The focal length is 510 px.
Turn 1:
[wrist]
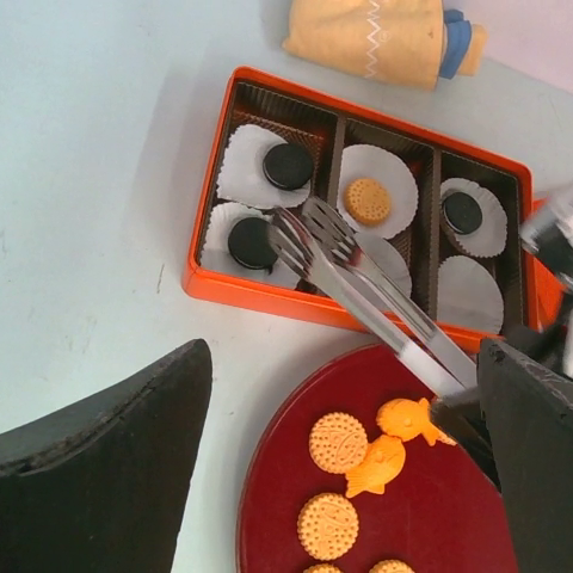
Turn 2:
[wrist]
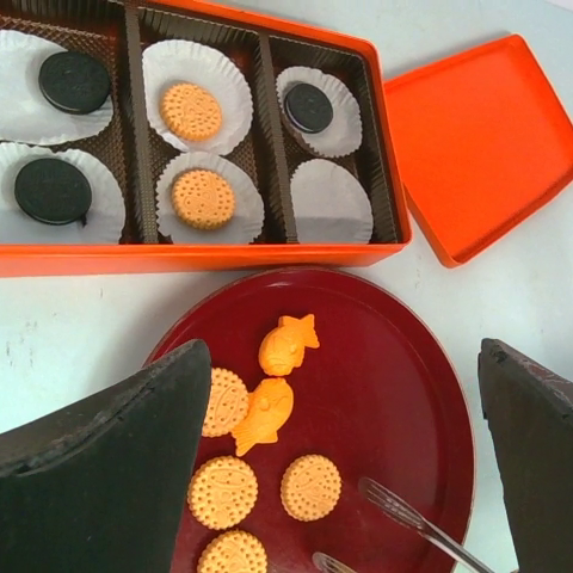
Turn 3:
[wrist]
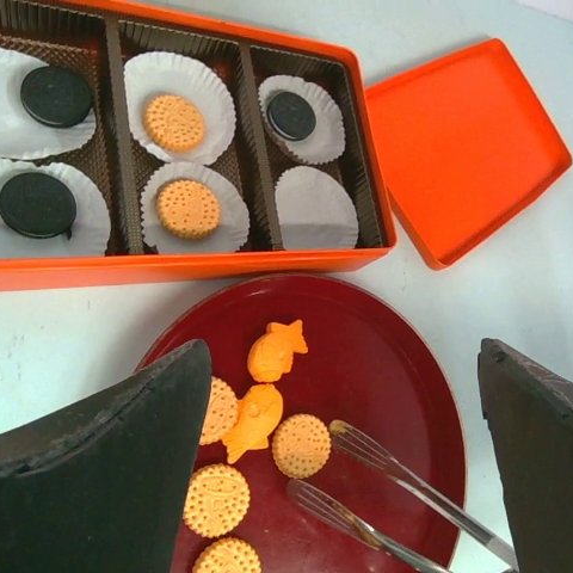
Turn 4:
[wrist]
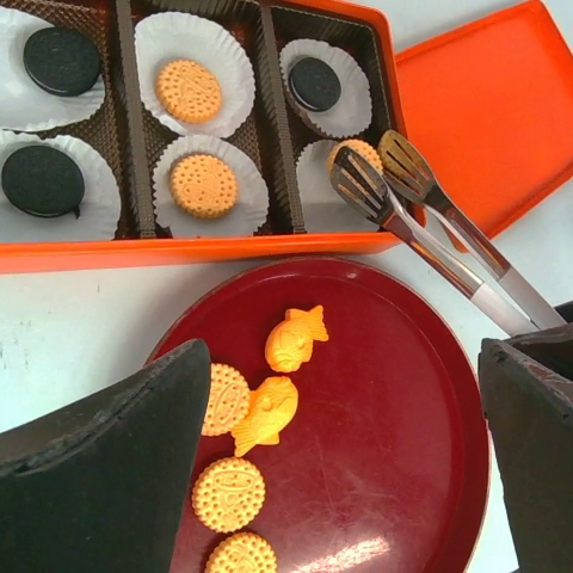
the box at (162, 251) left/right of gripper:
left
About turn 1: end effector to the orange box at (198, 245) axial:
0.193 m
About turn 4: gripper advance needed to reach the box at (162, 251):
0.141 m
